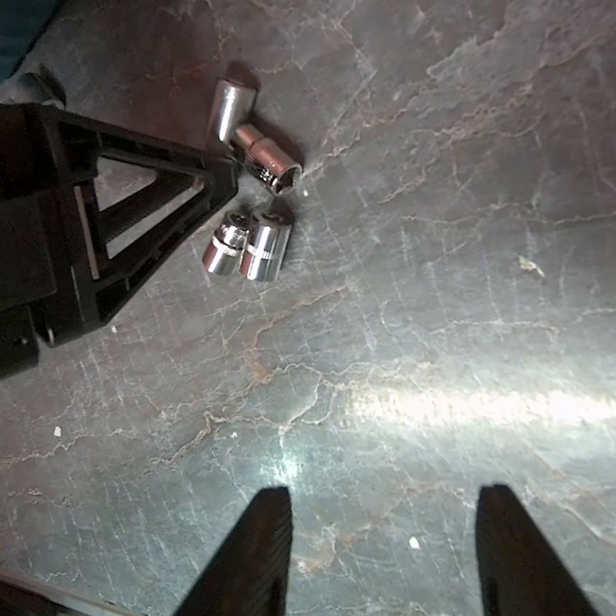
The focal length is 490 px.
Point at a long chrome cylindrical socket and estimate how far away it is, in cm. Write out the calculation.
Position in the image: (262, 259)
Endpoints: (254, 280), (277, 211)
Size in the image = √((277 - 254)² + (280 - 211)²) = 73 px
Physical size ≈ 3.0 cm
Distance from the camera = focal length · physical size / size in the image = 490 · 3.0 / 73 = 20.1 cm
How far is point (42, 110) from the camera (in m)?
0.14
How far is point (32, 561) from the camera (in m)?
0.36
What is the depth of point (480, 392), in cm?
18.9
